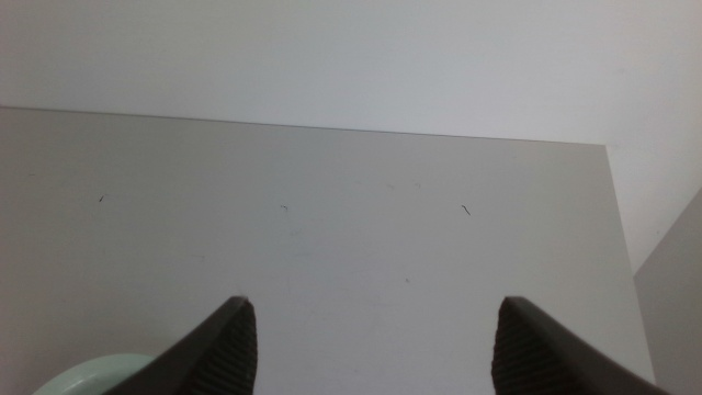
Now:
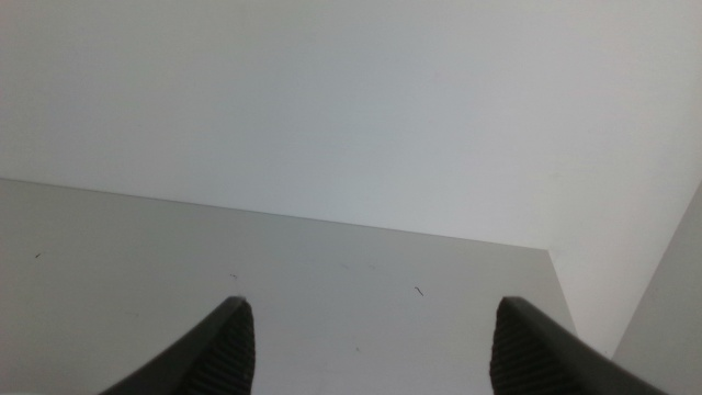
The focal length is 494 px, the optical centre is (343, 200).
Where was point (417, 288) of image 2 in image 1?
[467, 203]
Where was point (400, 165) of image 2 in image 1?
[444, 72]
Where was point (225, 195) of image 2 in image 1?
[263, 116]
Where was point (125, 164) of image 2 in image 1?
[158, 95]
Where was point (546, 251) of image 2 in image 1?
[603, 147]
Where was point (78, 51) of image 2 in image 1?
out of view
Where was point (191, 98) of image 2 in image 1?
[210, 25]
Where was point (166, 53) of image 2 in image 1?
out of view
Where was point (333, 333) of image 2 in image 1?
[388, 263]
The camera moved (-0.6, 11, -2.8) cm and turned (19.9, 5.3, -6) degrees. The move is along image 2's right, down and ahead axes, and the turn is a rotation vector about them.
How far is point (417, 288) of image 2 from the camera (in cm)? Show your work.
Same point in image 1: (467, 203)
Lens distortion: small
With the camera's turn undone = (467, 203) rotated by (-19.9, -5.3, 6) degrees = (415, 392)
Disparity in y = 392 − 288 = 104 px
Pixels from centre = 392 − 200 = 192 px
Depth = (focal length × move down − pixels from centre × move ahead) ÷ disparity = (494 × 11 − 192 × (-2.8)) ÷ 104 = (5434 − (-537.6)) ÷ 104 = 5971.6 ÷ 104 = 57.4 cm
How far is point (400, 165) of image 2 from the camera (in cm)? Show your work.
Same point in image 1: (444, 72)
Lens distortion: small
With the camera's turn undone = (444, 72) rotated by (-19.9, -5.3, 6) degrees = (398, 255)
Disparity in y = 255 − 165 = 90 px
Pixels from centre = 255 − 200 = 55 px
Depth = (focal length × move down − pixels from centre × move ahead) ÷ disparity = (494 × 11 − 55 × (-2.8)) ÷ 90 = (5434 − (-154)) ÷ 90 = 5588 ÷ 90 = 62.1 cm
